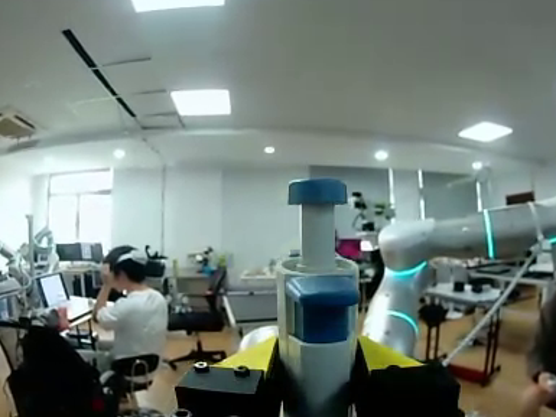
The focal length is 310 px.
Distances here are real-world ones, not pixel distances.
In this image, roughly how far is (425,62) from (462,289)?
199.0 cm

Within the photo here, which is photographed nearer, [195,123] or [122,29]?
[122,29]

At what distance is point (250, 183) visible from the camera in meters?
5.372

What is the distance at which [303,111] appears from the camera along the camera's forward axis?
343.1cm

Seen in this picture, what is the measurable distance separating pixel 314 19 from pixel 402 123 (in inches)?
91.96

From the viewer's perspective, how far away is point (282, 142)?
4.289m

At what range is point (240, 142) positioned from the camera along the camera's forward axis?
4.235m

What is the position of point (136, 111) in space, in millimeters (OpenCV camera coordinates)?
(-1634, -1104, 3121)

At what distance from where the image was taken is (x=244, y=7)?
1.656 metres

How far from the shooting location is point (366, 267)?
4.839m

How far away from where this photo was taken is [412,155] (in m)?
4.813

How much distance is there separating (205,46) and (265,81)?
76.2cm

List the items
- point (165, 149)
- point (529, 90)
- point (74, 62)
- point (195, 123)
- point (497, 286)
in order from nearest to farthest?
point (74, 62) → point (529, 90) → point (497, 286) → point (195, 123) → point (165, 149)

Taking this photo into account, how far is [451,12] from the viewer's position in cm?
146.9

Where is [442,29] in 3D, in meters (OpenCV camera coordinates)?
(1.120, -1.310, 1.685)

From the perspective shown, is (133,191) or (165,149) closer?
(165,149)

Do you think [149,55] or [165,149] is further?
[165,149]

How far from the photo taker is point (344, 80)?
2.661 meters

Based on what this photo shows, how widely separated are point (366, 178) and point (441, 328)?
324.8cm

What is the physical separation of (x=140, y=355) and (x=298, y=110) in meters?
2.917

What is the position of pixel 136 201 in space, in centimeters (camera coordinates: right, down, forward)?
(-252.6, -15.0, 505.8)

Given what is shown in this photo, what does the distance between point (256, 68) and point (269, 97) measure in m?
0.608

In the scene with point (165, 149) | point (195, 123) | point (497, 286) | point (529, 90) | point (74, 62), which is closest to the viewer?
point (74, 62)
